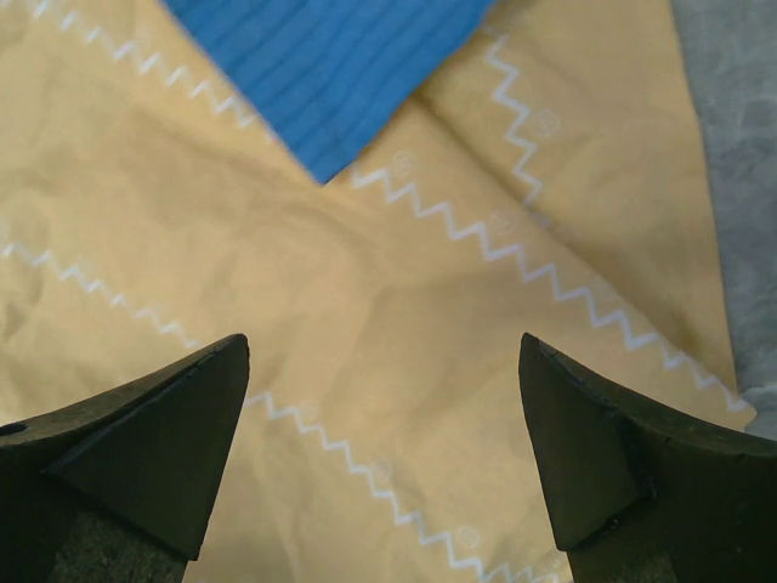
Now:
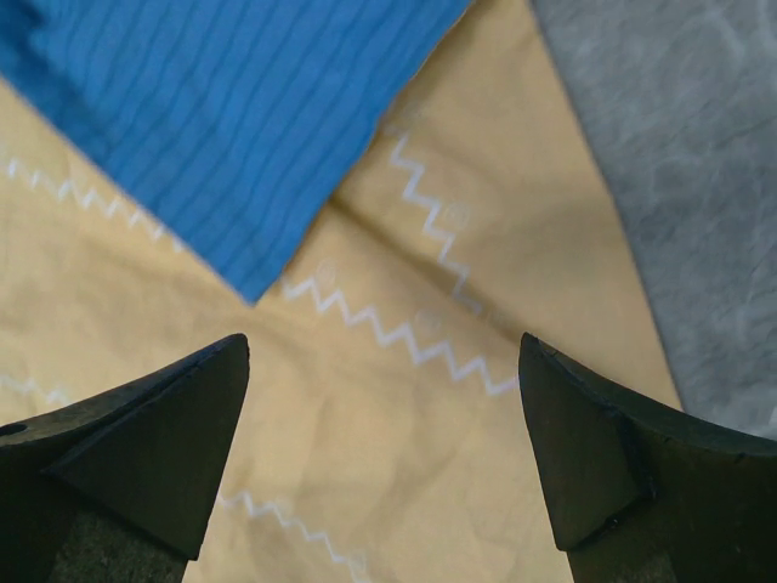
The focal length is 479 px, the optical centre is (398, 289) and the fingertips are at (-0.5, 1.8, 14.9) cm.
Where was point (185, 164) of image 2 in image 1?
[270, 32]
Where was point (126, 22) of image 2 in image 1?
out of view
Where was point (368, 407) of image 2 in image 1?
[426, 302]
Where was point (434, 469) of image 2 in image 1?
[481, 375]
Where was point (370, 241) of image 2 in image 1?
[449, 139]
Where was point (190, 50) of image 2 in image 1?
out of view
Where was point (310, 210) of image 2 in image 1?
[398, 95]
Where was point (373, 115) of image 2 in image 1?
[478, 8]
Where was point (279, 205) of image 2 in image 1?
[365, 88]
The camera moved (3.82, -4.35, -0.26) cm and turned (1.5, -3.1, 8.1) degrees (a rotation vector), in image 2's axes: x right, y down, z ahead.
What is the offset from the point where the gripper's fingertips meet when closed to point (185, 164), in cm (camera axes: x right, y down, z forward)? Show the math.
In image 1: (270, 32)
Lens distortion: small
Without the rotation = (270, 32) rotated by (-1.5, 3.1, -8.1) degrees = (266, 70)
Parallax in y = 70 − 164 = -94 px
Pixels from centre = 70 − 289 = -219 px
Depth = (focal length × move down − pixels from centre × move ahead) / parallax = (479 × (-4.35) − (-219) × (-0.26)) / (-94) = (-2083.65 − 56.94) / (-94) = -2140.59 / (-94) = 22.8 cm
Right of the camera = (x − centre x) × depth / focal length = (185 − 398) × 22.8 / 479 = -10.1 cm
Down from the camera = (y − centre y) × depth / focal length = (164 − 289) × 22.8 / 479 = -5.9 cm
From the fingertips = (right, down, depth) − fingertips = (-10.1, -5.9, 22.8) − (-0.5, 1.8, 14.9) = (-9.6, -7.7, 7.9) cm
Would closing now pinch that exact spot? no
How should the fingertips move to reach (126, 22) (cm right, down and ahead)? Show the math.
In image 1: out of view, so can't triangulate
Depth by eye ≈ 22.0 cm
Right of the camera ≈ -12.7 cm
Down from the camera ≈ -12.4 cm
From the fingertips = (right, down, depth) − fingertips = (-12.7, -12.4, 22.0) − (-0.5, 1.8, 14.9) = (-12.2, -14.2, 7.1) cm
Would closing now pinch that exact spot? no
